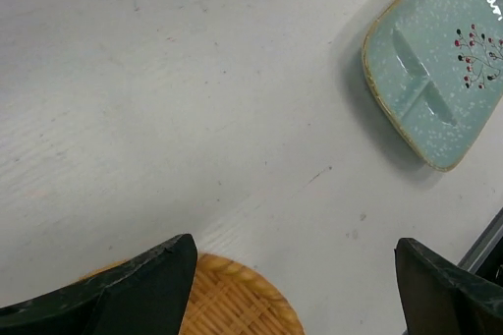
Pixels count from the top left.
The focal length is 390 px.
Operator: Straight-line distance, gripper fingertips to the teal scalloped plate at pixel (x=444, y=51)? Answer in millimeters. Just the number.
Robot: 276
